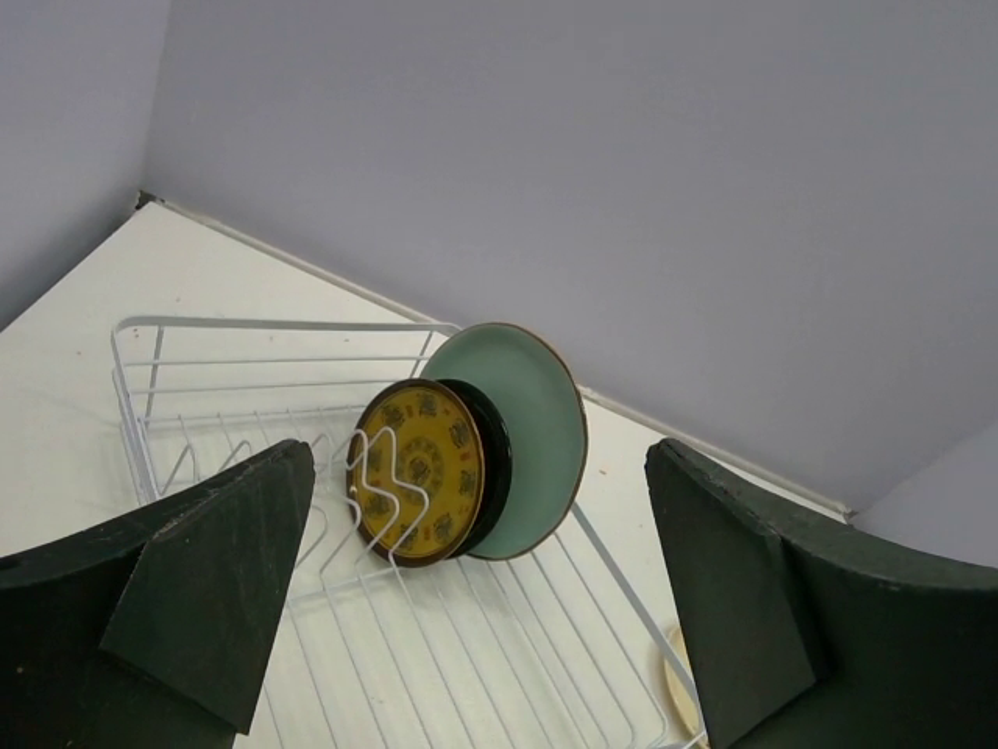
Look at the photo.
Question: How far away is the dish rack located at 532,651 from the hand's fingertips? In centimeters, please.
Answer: About 42.8 centimeters.

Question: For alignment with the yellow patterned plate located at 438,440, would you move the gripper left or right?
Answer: Left.

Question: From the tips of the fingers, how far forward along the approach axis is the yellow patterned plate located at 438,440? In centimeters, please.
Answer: About 18.7 centimeters.

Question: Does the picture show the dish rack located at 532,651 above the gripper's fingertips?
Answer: No.

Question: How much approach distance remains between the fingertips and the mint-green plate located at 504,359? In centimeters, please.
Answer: About 25.0 centimeters.

